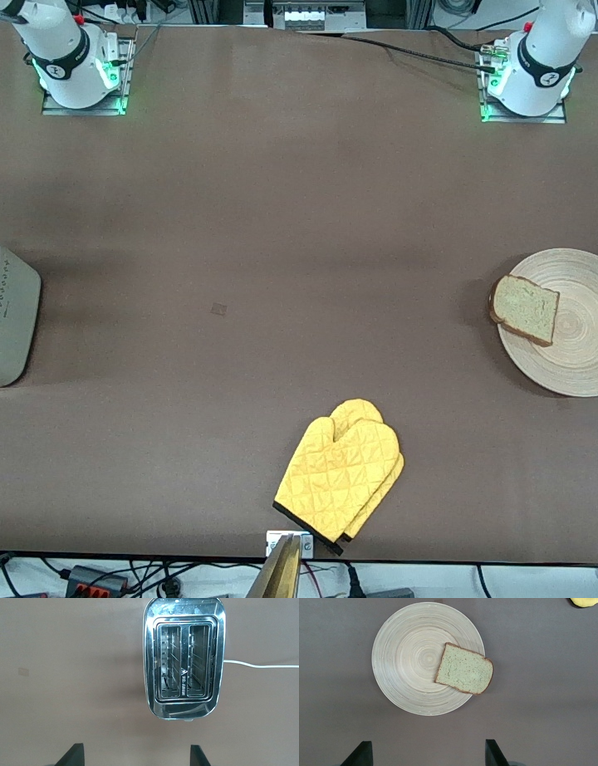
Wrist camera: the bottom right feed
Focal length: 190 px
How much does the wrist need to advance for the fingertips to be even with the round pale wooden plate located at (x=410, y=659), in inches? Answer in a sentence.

The gripper's remaining advance to be level with the round pale wooden plate located at (x=410, y=659) is 14.9 inches.

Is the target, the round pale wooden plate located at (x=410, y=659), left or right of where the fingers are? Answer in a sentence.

From the hand's current position, the round pale wooden plate located at (x=410, y=659) is to the left.

